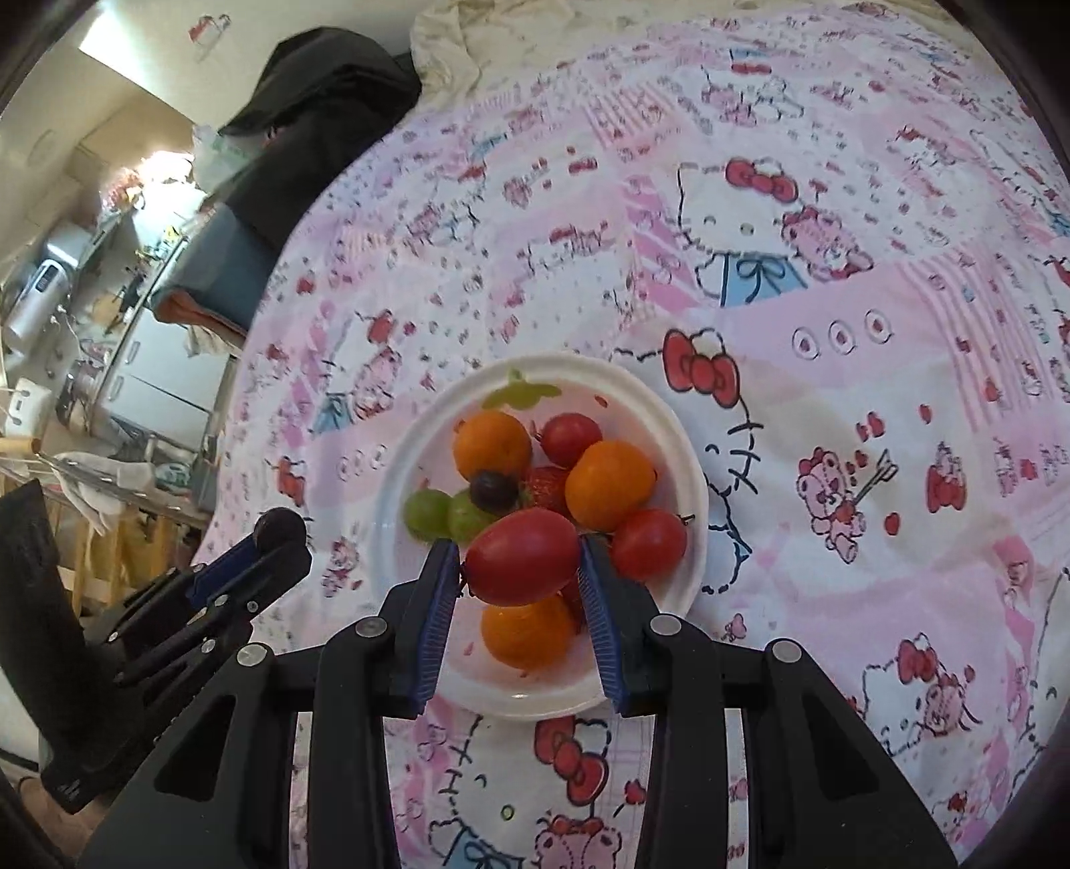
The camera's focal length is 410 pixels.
Operator: If you pull the cloth seen at (722, 134) toward the centre of the photo, on which side of it are you, right or left?
Robot: left
Operator: To tow the cloth seen at (722, 134) further from the centre of the photo, which side of it should the rope be tied to, right or left?
Robot: right
